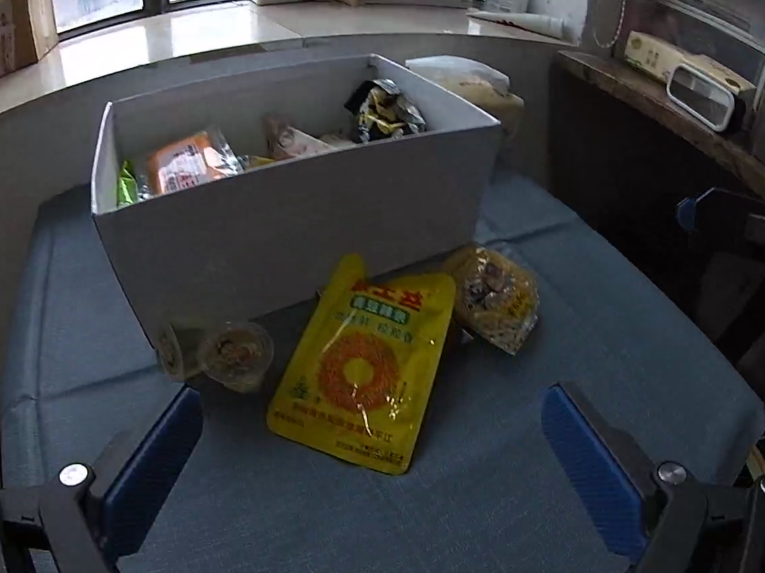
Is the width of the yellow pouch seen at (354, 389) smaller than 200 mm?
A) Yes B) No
A) Yes
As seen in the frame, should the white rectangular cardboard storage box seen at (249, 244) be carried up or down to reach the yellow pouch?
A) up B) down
B) down
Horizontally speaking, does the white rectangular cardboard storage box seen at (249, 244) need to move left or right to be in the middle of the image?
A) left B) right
B) right
